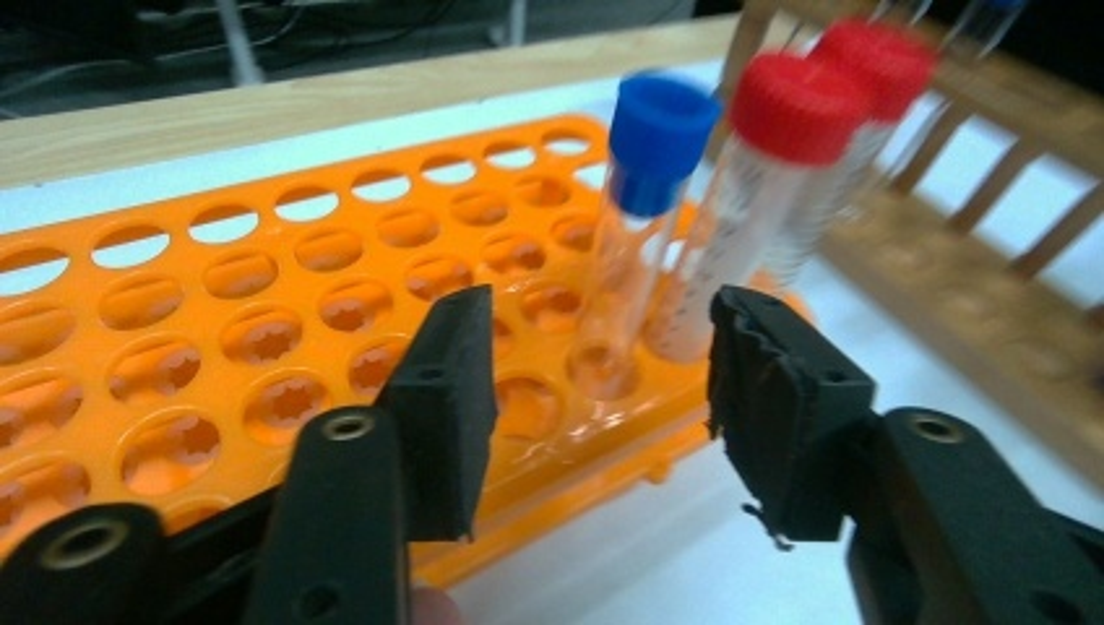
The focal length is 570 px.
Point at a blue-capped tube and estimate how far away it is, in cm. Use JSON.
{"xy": [665, 113], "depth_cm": 8.5}
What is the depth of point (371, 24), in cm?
178.2
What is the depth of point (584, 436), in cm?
12.4
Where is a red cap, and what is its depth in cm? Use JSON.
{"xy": [798, 110], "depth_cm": 8.6}
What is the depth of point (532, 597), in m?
0.145
